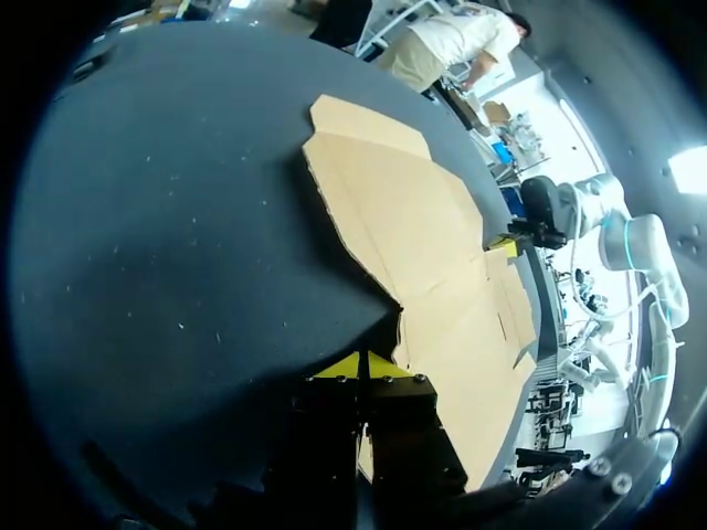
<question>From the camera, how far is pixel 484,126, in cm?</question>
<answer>103.6 cm</answer>
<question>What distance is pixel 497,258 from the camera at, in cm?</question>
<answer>28.3 cm</answer>
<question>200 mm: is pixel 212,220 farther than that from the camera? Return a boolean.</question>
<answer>false</answer>
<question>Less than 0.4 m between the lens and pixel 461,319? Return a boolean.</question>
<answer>true</answer>
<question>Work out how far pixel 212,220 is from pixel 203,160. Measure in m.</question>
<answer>0.037 m</answer>
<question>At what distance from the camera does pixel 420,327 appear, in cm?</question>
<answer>14.4 cm</answer>
